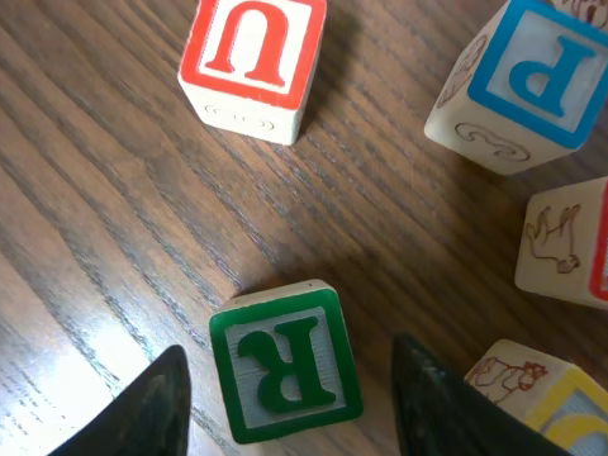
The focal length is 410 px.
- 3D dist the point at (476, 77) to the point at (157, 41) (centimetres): 9.3
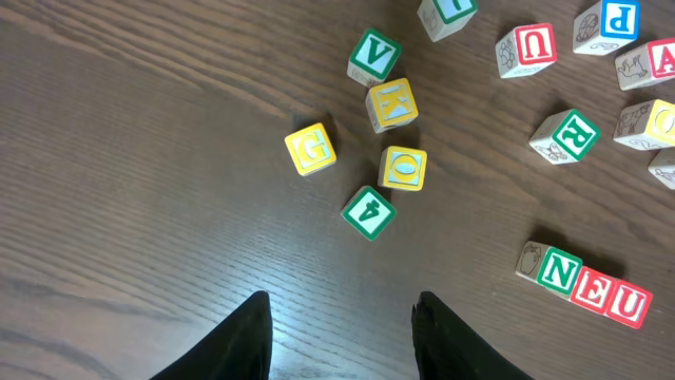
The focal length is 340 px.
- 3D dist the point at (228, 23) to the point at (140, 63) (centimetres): 7.8
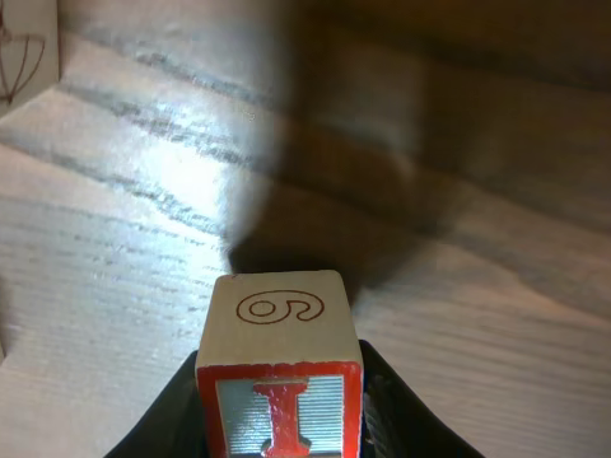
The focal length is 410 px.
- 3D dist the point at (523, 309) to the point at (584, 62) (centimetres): 6.0
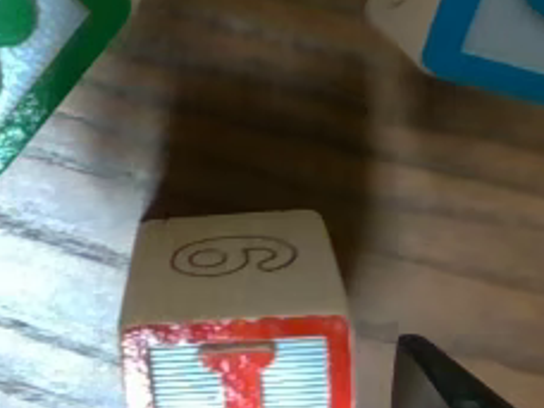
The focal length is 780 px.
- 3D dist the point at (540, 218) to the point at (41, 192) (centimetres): 7.9
